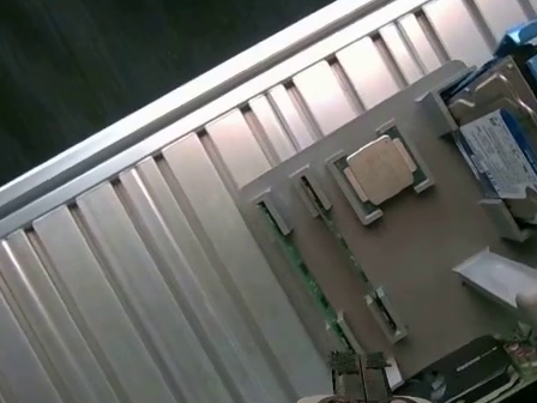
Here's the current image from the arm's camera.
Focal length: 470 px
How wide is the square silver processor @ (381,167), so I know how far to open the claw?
4.9 centimetres
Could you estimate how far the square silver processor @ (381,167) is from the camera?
35.8 centimetres
